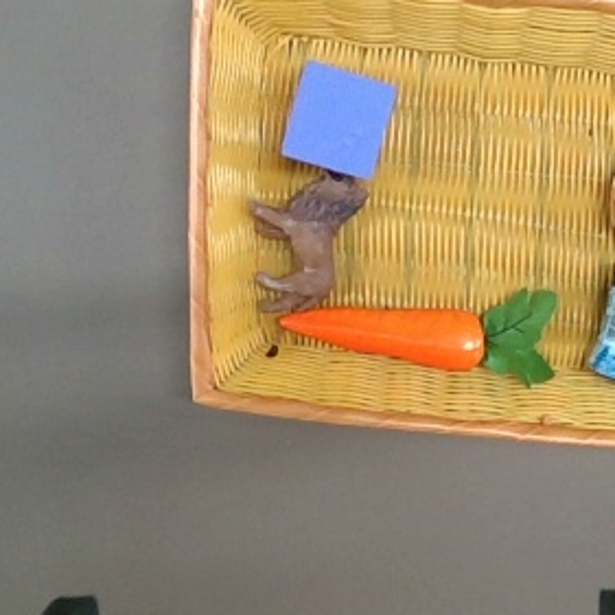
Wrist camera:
If you sort the carrot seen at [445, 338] and the purple cube seen at [340, 117] by x ascending, which is at index 0, the carrot or the purple cube seen at [340, 117]?
Options: the carrot | the purple cube
Answer: the purple cube
For the carrot to have a smaller x coordinate than the purple cube seen at [340, 117], which way must the x-axis increase across the image: left or right?
Options: left | right
Answer: left
If the robot collected items in top-down order as shown in the photo, which of the purple cube seen at [340, 117] or the carrot would be collected earlier?
Options: the carrot | the purple cube
Answer: the purple cube
Is it a mistake to try to cover the yellow basket seen at [528, 86] with a cloth cut exactly to the outline of the purple cube seen at [340, 117]?
Options: yes | no
Answer: yes
Reading the image line by line, starting at the top like a page of text, which of the carrot or the purple cube seen at [340, 117] comes later?
Options: the carrot | the purple cube
Answer: the carrot
Is the arm less likely to bump nearby things while moving the purple cube seen at [340, 117] than while moving the yellow basket seen at [528, 86]?
Options: yes | no
Answer: yes
